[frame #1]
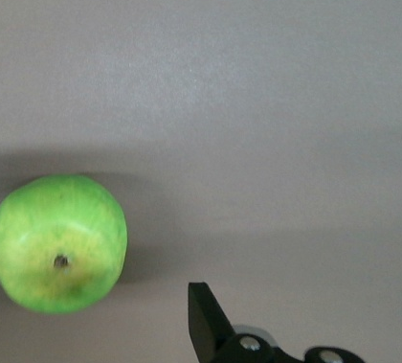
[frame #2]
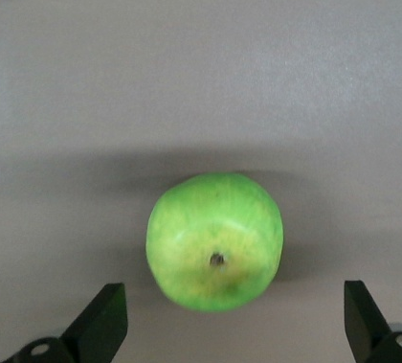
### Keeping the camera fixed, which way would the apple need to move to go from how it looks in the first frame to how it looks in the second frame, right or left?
Right.

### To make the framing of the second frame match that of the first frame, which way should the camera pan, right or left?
Right.

